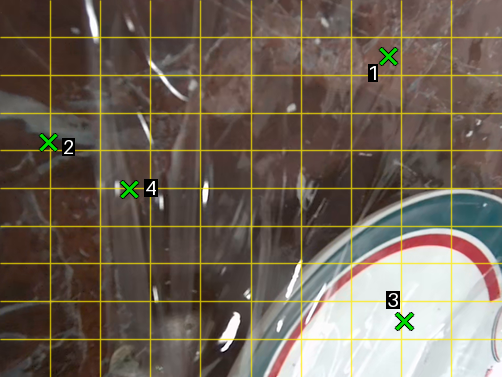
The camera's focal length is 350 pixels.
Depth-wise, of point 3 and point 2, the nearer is point 2.
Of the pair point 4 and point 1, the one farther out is point 1.
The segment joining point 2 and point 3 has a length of 141 mm.
